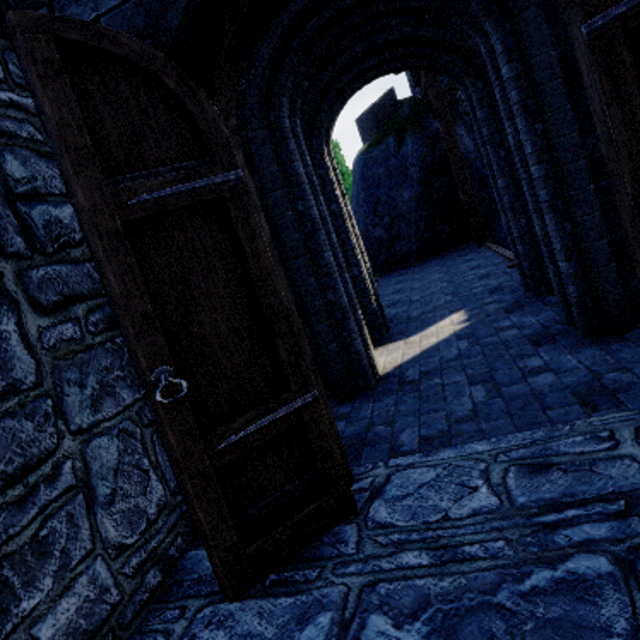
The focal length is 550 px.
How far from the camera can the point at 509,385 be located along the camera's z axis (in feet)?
13.3

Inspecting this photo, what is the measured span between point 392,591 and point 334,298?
9.83 feet

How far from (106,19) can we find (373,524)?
2834 mm

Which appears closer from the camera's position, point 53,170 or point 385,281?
point 53,170

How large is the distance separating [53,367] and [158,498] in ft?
3.13

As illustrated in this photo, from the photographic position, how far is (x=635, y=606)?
1.82 meters

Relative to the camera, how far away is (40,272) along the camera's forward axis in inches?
96.7

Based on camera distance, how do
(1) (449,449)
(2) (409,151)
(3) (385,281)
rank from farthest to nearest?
1. (2) (409,151)
2. (3) (385,281)
3. (1) (449,449)

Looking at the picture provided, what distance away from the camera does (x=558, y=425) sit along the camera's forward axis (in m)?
3.21

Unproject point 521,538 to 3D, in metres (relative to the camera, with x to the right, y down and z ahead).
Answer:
(0.79, 0.88, 2.31)

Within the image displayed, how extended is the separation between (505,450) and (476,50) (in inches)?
182

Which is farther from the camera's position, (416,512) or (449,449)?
(449,449)

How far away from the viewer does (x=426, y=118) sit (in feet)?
52.6

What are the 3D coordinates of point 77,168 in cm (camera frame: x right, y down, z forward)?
(-100, -62, 214)

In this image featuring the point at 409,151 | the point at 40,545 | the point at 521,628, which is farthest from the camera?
the point at 409,151

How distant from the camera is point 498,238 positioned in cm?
1654

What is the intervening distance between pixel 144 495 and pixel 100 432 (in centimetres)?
44

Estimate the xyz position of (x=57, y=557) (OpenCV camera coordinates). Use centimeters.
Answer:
(-106, 95, 208)

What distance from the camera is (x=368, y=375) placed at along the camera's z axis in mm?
5026

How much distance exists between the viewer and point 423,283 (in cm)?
1101

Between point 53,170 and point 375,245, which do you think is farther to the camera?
point 375,245

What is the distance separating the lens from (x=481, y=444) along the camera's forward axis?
326 centimetres

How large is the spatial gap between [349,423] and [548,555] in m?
2.22
